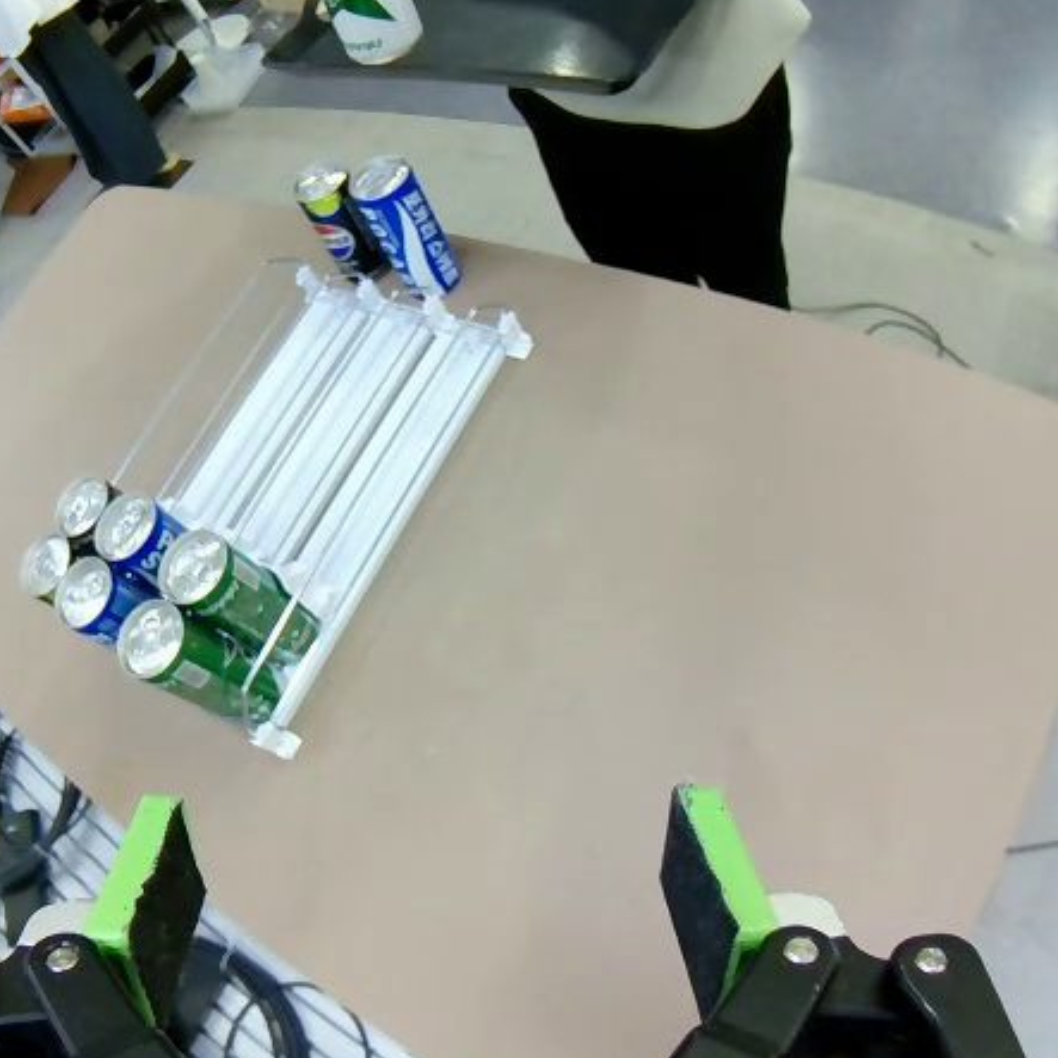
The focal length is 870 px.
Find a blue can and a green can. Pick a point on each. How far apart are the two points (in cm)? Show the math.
Blue can: pixel (96, 598), depth ≈ 55.1 cm
Green can: pixel (170, 653), depth ≈ 51.1 cm
Gap in the image plane ≈ 7.3 cm
Depth gap = 55.1 - 51.1 = 4.0 cm
Distance = √(gap in the image plane² + depth gap²) = √(7.3² + 4.0²) = 8.3 cm
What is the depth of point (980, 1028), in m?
0.071
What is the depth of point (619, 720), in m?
0.546
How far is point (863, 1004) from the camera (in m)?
0.082
